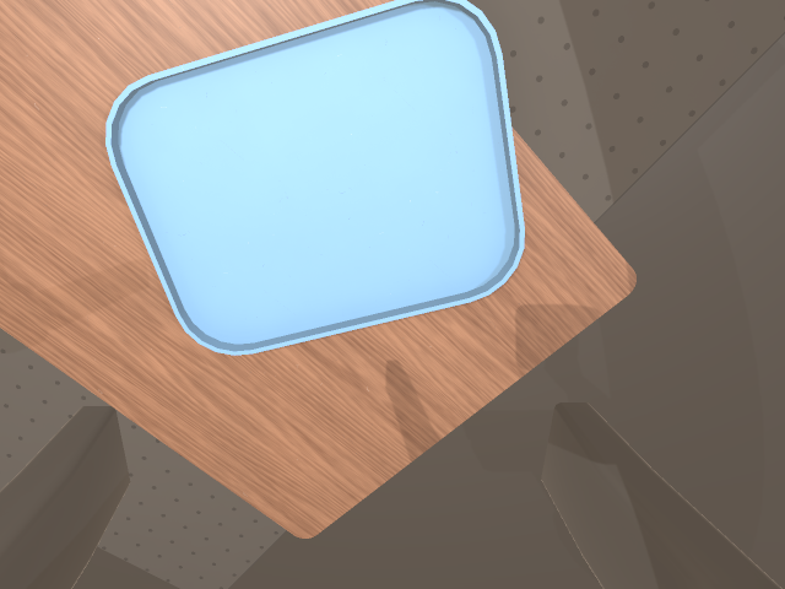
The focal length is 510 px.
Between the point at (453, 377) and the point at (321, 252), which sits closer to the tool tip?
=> The point at (321, 252)
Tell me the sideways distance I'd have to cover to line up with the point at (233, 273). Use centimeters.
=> 7.9 centimeters left
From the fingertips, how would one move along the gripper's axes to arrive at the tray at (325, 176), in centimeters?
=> 0.6 centimeters left, 1.0 centimeters up, 28.6 centimeters forward
